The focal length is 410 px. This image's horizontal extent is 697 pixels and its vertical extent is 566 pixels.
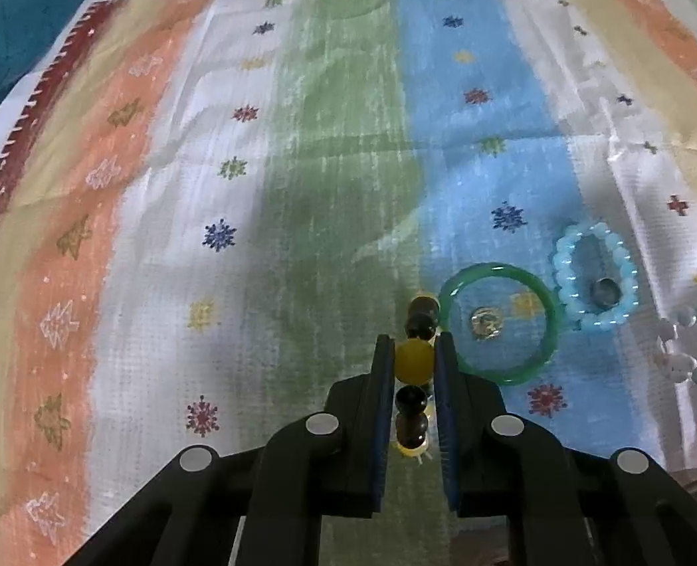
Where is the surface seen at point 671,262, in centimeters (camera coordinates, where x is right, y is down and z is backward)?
(21.7, -1.0, -21.4)

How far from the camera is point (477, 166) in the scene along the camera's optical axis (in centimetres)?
26.1

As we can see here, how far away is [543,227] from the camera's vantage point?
23.9cm

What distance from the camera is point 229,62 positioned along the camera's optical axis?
332 millimetres

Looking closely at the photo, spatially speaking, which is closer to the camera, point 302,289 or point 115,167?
point 302,289

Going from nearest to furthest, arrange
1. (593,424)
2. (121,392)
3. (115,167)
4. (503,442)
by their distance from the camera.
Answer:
1. (503,442)
2. (593,424)
3. (121,392)
4. (115,167)

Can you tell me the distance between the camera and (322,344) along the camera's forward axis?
0.223 meters

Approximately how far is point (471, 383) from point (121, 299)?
23.5cm

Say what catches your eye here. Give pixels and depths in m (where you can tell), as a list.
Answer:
- clear bead bracelet [689, 343]
- yellow-and-dark bead bracelet [420, 326]
- green bangle [501, 323]
- striped cloth [300, 183]: 0.271 m
- pale blue bead bracelet [596, 284]

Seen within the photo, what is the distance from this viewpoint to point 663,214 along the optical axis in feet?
0.745

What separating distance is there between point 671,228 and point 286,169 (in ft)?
0.923

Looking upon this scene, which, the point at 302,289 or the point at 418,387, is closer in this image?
the point at 418,387

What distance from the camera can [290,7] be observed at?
14.21 inches

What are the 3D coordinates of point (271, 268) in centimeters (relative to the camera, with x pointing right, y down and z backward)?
(-4.7, -0.8, -24.6)

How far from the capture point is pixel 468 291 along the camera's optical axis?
0.230 meters

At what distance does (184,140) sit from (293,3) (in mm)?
208

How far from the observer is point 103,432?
0.208 metres

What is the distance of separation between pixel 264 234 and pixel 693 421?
0.297 meters
